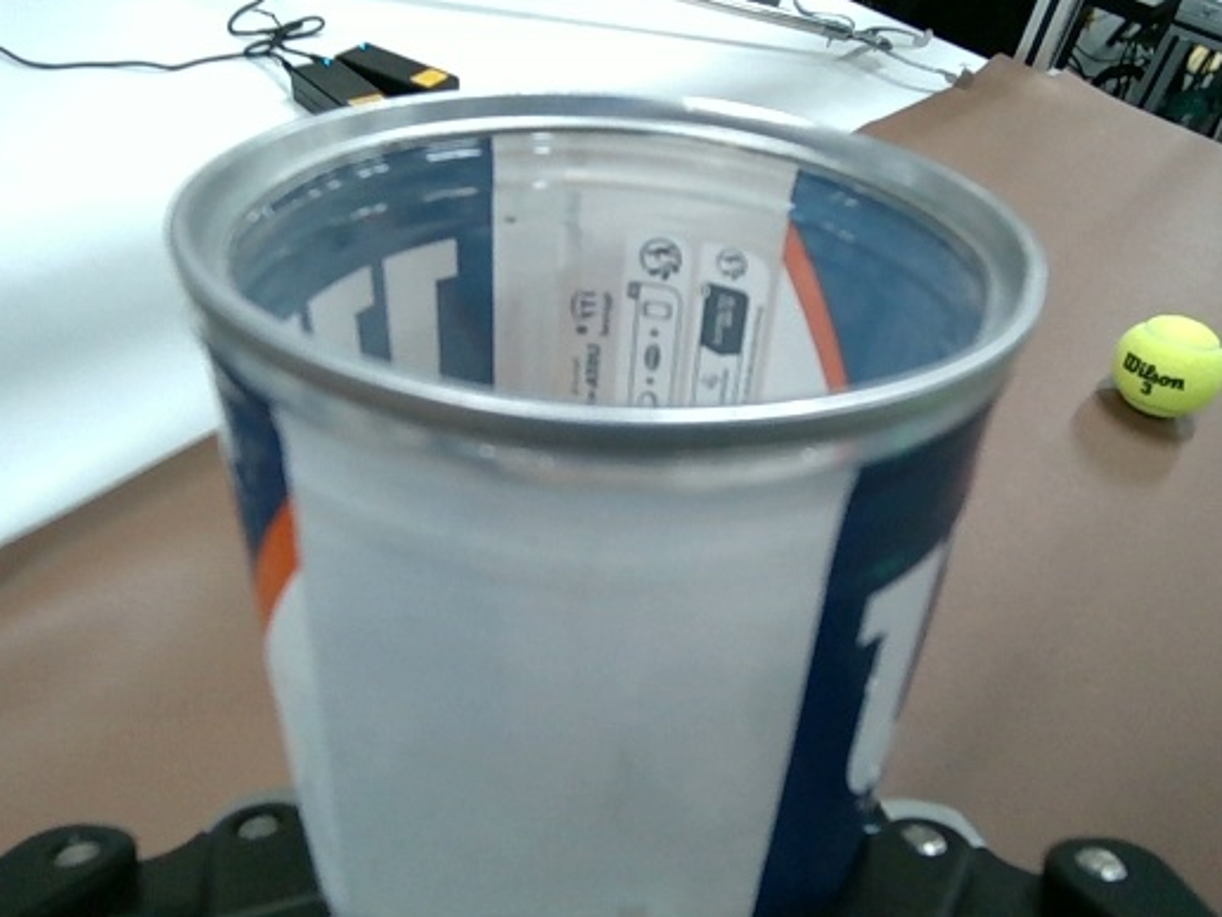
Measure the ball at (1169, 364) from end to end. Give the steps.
Real size ≈ 6.5 cm
Edge pixels: (1150, 321), (1190, 412)
Size in the image = sqrt((1190 - 1150)^2 + (412 - 321)^2) = 99 px
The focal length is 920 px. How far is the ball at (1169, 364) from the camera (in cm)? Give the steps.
Distance = focal length * real size / size in the image = 920 * 6.5 / 99 = 60.4 cm
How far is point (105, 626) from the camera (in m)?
0.401
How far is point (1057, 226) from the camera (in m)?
0.802
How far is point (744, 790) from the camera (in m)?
0.087
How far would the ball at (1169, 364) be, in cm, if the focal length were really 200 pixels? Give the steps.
Distance = focal length * real size / size in the image = 200 * 6.5 / 99 = 13.1 cm
